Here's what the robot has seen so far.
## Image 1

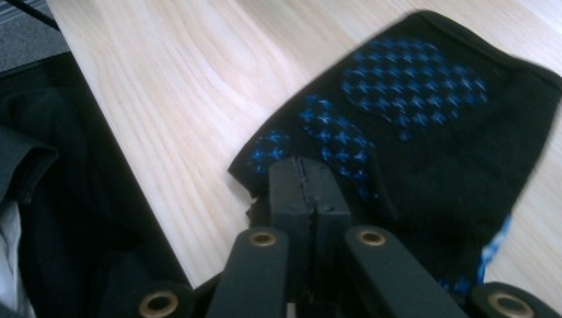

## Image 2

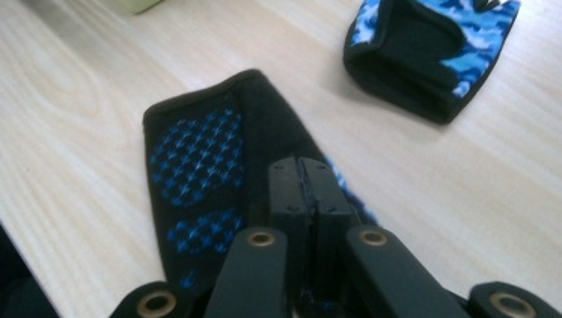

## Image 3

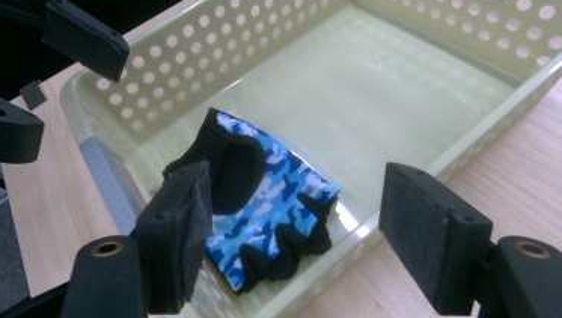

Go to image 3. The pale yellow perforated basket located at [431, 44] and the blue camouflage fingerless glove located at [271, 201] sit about 206 mm from each other.
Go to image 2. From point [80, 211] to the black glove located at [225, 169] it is 71 mm.
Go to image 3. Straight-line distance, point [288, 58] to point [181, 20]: 108 mm.
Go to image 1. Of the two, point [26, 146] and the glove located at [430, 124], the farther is point [26, 146].
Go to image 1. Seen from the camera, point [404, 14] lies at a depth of 159 mm.
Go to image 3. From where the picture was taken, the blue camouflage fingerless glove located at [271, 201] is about 213 mm away.
